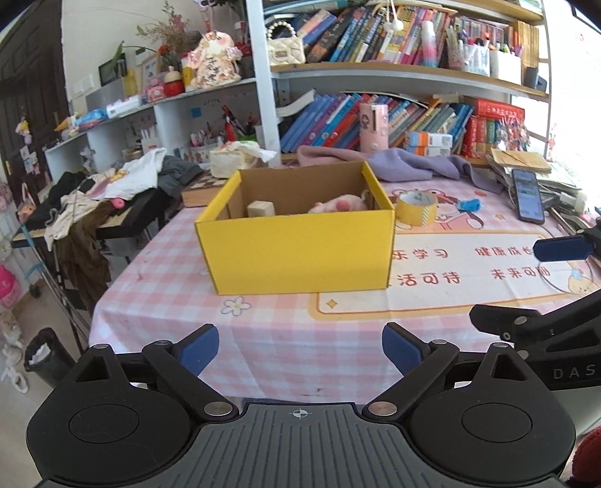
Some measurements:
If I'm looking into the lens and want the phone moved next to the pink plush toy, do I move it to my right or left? right
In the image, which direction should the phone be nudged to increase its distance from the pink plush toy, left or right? right
